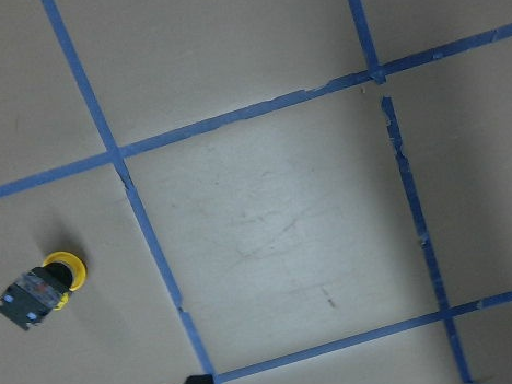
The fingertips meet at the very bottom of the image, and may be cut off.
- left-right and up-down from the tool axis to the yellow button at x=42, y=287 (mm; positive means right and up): [-248, -43]
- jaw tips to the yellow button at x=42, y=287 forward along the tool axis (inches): 10
